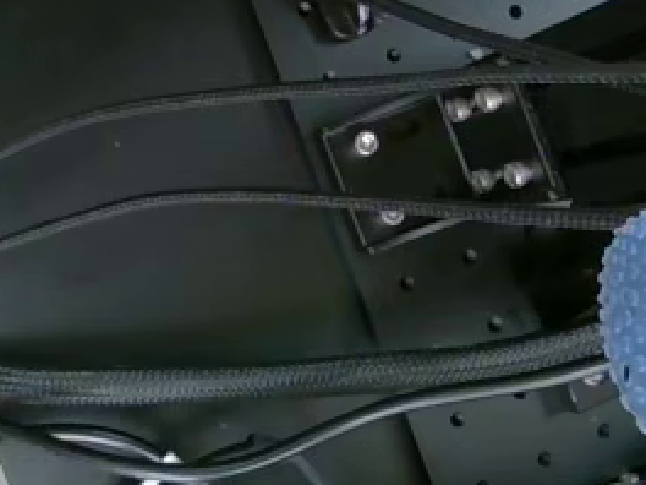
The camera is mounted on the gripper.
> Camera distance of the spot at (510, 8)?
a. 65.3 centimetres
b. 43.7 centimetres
b.
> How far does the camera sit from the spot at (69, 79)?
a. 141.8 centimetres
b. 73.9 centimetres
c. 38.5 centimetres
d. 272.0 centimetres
c.
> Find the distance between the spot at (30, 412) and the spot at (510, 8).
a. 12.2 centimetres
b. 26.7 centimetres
b.
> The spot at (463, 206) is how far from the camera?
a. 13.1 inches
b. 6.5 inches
a.
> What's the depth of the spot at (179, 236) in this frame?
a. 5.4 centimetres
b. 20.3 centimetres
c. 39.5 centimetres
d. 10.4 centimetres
c.
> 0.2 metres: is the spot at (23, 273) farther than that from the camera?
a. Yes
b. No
a.
